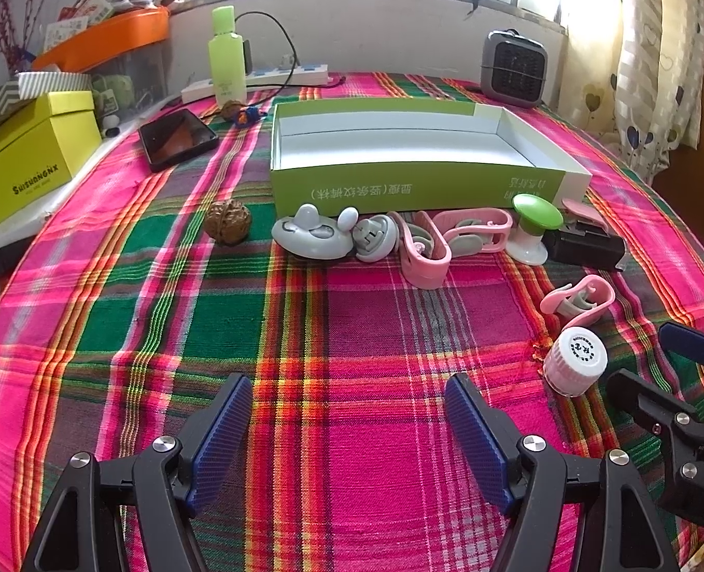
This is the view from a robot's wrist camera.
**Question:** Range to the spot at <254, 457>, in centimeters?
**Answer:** Around 10.0 cm.

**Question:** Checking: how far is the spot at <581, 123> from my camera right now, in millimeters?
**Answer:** Approximately 573 mm.

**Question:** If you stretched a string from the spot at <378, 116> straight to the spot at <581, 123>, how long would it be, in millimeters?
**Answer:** Roughly 677 mm.

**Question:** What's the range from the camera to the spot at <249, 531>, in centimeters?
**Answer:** Maybe 8.1 cm.

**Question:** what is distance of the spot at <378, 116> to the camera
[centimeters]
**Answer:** Looks like 27.8 cm.

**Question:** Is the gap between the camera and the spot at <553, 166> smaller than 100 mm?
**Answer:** nope

